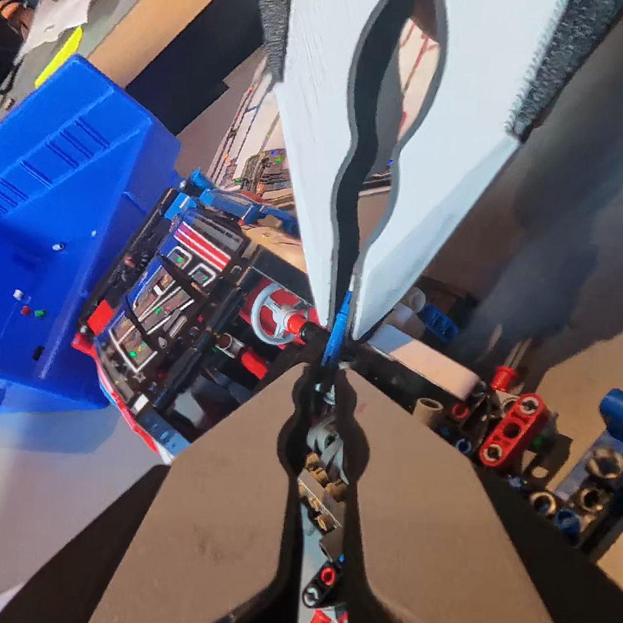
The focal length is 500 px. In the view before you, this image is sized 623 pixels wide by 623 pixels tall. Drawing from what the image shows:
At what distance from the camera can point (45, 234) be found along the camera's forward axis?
1.745ft

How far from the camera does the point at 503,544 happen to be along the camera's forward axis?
7.1 cm

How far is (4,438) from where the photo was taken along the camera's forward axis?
40.3 cm

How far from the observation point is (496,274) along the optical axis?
196 mm

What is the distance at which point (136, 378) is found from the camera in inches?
7.04

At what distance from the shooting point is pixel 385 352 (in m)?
0.15

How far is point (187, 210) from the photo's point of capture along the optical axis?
223 millimetres

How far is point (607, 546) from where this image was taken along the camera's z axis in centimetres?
12.1

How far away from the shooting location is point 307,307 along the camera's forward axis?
17.5 cm
